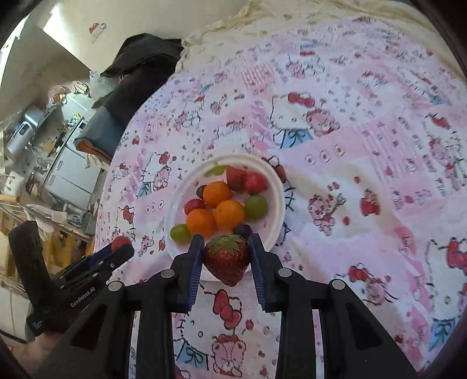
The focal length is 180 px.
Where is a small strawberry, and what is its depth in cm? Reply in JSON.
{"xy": [255, 182], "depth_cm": 23.8}
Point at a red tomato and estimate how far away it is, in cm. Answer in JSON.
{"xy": [120, 240], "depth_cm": 20.3}
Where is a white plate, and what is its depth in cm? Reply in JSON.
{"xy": [268, 226], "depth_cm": 22.5}
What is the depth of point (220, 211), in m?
0.237
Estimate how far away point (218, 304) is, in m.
0.206
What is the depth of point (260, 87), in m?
0.347
